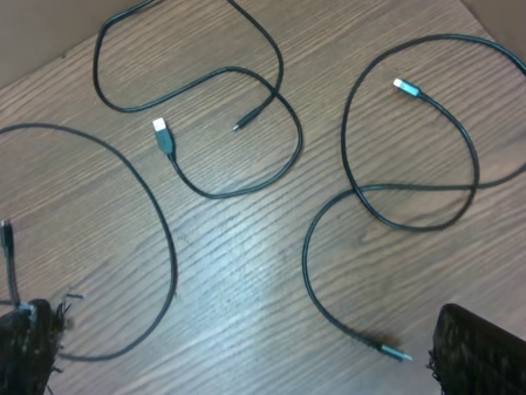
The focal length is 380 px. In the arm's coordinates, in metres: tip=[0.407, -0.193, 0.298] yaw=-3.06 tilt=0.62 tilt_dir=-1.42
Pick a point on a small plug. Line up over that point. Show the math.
Small plug: pixel (165, 142)
Spot straight below the gripper: (269, 272)
Error right in the image: about -0.115 m
Error up in the image: about 0.141 m
Image right, in the arm's axes = (cos(yaw), sin(yaw)) = (cos(-3.06), sin(-3.06)) = (-0.997, -0.082)
Image up, in the arm's axes = (-sin(yaw), cos(yaw)) = (0.082, -0.997)
Move = error right * image right + error up * image up = -0.115 * (-0.997, -0.082) + 0.141 * (0.082, -0.997) = (0.126, -0.131) m
Target = tip + move = (0.407, -0.193) + (0.126, -0.131) = (0.533, -0.324) m
Distance to move = sqrt(0.126^2 + (-0.131)^2) = 0.182 m
Lined up to begin with (within 0.02 m)? 0.182 >= 0.02, so no
